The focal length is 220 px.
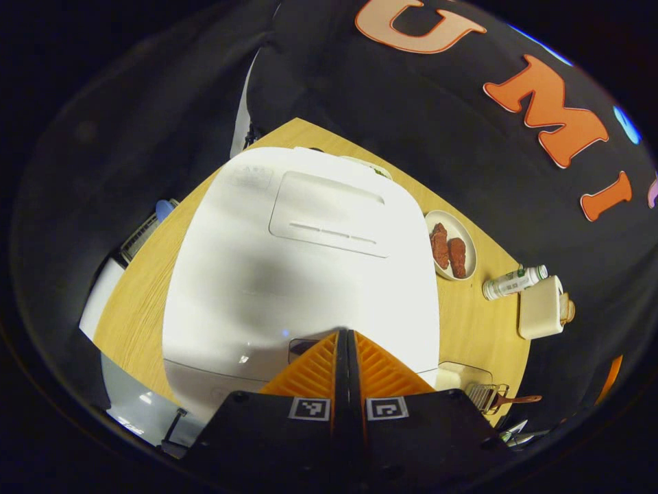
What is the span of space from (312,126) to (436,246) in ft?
1.735

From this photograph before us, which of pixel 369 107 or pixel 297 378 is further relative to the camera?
pixel 369 107

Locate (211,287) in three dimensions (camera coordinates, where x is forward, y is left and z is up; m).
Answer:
(0.133, 0.081, -0.032)

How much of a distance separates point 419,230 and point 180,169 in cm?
95.6

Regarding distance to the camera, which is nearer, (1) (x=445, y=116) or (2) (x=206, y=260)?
(2) (x=206, y=260)

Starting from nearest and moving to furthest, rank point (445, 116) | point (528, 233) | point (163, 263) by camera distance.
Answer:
point (163, 263), point (445, 116), point (528, 233)

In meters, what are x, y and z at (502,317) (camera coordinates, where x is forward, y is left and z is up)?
(0.500, -0.544, -0.255)

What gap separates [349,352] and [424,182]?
68.1 centimetres

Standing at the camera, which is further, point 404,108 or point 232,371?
point 404,108

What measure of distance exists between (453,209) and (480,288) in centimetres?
29.7

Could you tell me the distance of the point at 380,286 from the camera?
7.03 inches

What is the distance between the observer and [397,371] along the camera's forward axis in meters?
0.091

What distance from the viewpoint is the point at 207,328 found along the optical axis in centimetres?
12.0

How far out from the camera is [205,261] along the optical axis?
140mm

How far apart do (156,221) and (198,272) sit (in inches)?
40.31

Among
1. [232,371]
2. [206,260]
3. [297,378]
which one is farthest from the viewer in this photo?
[206,260]

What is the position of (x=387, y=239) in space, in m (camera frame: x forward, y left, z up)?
(0.204, -0.056, 0.008)

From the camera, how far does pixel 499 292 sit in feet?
1.505

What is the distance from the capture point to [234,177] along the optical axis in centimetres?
17.8

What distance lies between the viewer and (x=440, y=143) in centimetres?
50.4

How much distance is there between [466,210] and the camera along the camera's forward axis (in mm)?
615

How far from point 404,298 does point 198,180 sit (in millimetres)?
1162

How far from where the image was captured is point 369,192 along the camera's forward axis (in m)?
0.225
